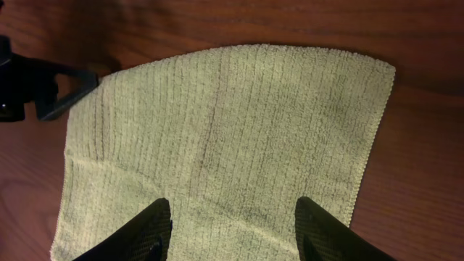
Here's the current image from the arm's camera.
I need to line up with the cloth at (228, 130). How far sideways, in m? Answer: left by 0.002
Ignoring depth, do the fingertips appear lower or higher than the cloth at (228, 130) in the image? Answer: lower
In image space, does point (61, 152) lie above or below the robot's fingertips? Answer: above
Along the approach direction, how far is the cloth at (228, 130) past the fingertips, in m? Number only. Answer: 0.119
